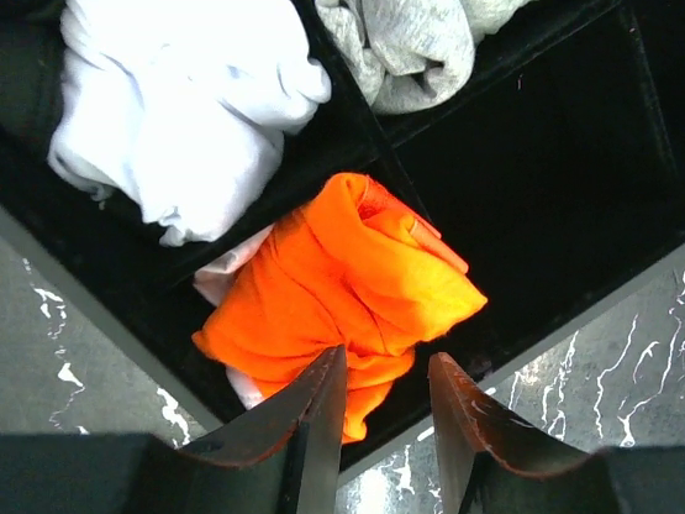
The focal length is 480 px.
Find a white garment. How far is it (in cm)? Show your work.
Location: (185, 88)
Opposite edges: (62, 121), (309, 121)
Apparent size = 309 - 62 = 247 px
True size ≈ 6.5 cm
Depth = focal length * true size / apparent size = 480 * 6.5 / 247 = 12.6 cm
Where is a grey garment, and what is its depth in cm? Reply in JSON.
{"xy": [407, 46], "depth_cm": 12.1}
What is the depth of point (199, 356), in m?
0.144
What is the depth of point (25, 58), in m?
0.119
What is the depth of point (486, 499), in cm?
5.2
